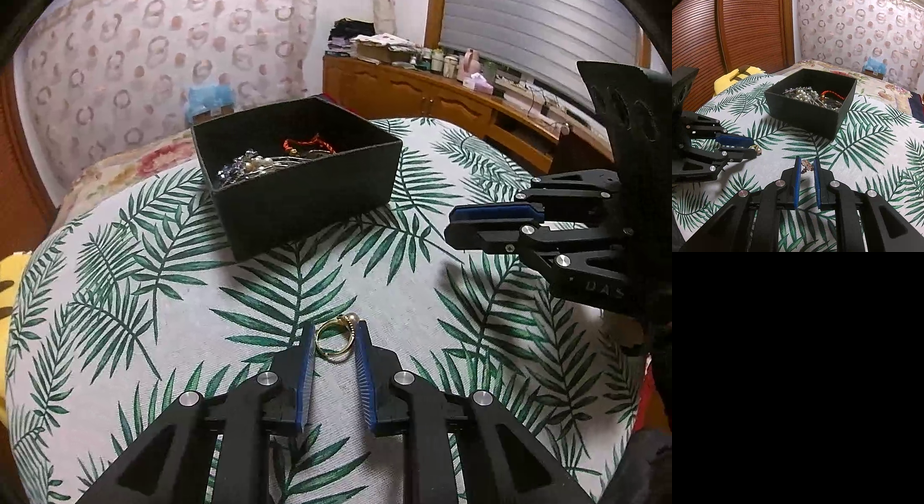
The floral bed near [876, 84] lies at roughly 36.7 in from the camera.
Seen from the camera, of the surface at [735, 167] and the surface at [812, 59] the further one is the surface at [812, 59].
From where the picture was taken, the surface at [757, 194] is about 2.8 in away.
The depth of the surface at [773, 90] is 8.1 in.
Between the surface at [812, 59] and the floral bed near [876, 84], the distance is 57.2 in.
